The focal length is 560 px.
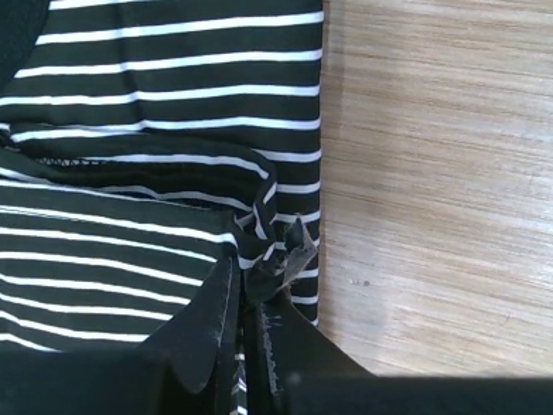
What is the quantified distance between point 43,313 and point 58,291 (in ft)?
0.047

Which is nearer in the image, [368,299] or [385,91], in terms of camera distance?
[385,91]

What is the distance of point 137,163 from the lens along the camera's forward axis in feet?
0.574

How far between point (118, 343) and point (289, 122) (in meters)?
0.103

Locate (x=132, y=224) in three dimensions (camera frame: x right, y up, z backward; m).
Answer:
(-0.046, -0.005, -0.174)

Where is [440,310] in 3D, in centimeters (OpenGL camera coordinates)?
(5.1, -3.2, -17.5)

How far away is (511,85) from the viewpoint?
0.147 metres

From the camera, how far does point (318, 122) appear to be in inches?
6.28

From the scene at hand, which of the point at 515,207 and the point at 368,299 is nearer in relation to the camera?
the point at 515,207

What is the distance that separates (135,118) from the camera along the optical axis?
17.2 centimetres

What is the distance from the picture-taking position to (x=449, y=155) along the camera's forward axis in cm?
15.8

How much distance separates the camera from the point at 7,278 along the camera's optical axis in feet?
0.661

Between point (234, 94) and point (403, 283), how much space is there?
79 millimetres

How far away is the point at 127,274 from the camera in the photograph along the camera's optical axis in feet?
0.600

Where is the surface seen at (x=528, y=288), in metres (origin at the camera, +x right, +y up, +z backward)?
(0.074, -0.024, -0.165)

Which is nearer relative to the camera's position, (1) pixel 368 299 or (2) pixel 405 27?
(2) pixel 405 27

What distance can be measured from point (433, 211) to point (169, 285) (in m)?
0.085

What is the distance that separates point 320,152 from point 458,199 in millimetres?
42

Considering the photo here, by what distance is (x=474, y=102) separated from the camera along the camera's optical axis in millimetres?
151

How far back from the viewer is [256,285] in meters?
0.118

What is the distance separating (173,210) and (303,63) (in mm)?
57
